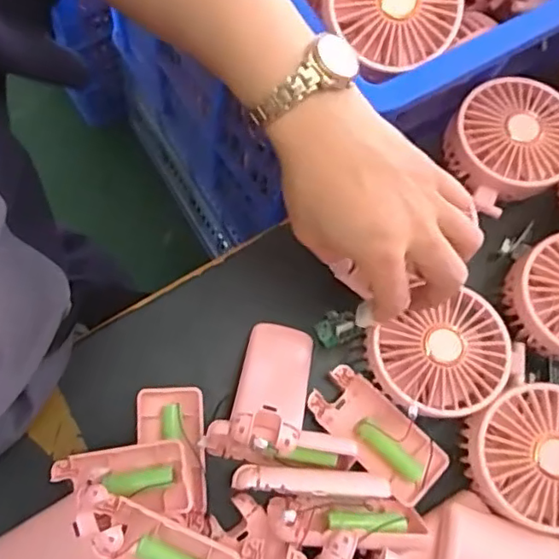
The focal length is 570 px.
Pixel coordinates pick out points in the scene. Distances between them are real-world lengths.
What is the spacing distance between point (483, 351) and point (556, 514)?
0.341 ft

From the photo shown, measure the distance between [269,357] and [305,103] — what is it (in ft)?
0.57

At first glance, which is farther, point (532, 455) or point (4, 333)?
point (532, 455)

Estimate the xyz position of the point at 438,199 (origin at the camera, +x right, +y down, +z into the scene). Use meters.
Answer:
(0.087, -0.046, 0.347)

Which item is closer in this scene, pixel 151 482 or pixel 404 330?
pixel 151 482

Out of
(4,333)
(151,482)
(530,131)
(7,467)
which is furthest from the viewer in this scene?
(530,131)

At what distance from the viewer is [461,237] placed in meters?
0.35

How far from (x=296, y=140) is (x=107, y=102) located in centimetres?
91.8

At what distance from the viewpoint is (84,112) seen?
3.694ft

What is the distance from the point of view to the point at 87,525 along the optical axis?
32.6 centimetres

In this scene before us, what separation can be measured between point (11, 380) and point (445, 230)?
270 millimetres

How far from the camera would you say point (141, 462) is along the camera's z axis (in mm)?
360

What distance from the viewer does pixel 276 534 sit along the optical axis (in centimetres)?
36.3

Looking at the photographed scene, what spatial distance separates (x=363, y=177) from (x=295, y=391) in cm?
14.5

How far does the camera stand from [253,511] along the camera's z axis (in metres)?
0.38

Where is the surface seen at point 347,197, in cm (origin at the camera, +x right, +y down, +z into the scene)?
(3.4, -4.4, 31.7)

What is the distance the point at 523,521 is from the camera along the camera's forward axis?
375 mm

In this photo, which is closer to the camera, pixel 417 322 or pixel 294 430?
pixel 294 430

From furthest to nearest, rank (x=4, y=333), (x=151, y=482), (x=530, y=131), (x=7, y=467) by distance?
1. (x=530, y=131)
2. (x=7, y=467)
3. (x=151, y=482)
4. (x=4, y=333)

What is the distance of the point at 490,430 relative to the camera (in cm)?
38.5

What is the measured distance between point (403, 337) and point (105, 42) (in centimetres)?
86.2

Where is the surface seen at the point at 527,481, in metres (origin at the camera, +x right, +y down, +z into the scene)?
(0.147, 0.124, 0.380)

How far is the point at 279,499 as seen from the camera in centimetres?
38.6
